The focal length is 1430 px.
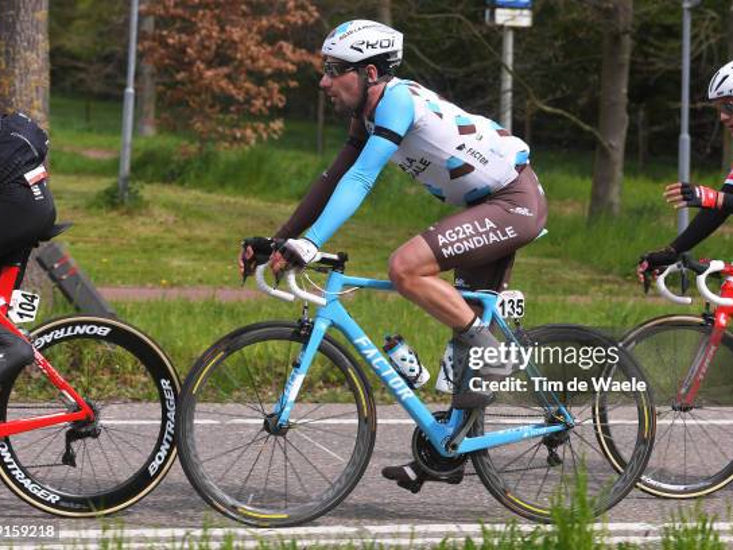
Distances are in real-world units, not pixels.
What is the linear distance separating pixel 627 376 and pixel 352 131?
150 cm

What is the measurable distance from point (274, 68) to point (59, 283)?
19492 millimetres

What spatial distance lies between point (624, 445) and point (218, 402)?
1.70m

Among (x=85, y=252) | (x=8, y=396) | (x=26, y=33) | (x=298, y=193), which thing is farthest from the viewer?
(x=298, y=193)

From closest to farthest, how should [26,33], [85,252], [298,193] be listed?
[26,33], [85,252], [298,193]

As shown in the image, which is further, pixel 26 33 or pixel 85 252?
pixel 85 252

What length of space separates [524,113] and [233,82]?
1099 cm

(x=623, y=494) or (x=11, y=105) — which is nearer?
(x=623, y=494)

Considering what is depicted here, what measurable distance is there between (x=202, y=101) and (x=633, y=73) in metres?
12.3

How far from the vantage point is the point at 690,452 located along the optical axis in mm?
6262

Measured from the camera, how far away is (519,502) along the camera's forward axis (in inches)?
225

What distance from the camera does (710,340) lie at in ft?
20.7

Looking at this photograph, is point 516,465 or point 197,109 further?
point 197,109

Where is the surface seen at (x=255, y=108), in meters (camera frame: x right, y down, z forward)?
(-2.11, -3.15, 27.13)

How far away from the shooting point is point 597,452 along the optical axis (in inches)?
233

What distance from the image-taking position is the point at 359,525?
5.64m

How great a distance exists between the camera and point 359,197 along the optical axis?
530 centimetres

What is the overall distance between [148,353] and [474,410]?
1310 mm

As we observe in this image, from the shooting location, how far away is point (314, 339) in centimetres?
553

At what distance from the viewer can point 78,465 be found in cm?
572

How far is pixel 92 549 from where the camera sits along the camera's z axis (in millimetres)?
5134

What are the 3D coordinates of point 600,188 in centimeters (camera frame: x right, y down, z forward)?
(301, -112, 1840)

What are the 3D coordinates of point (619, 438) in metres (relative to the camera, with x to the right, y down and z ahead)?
(1.04, 0.68, 5.90)
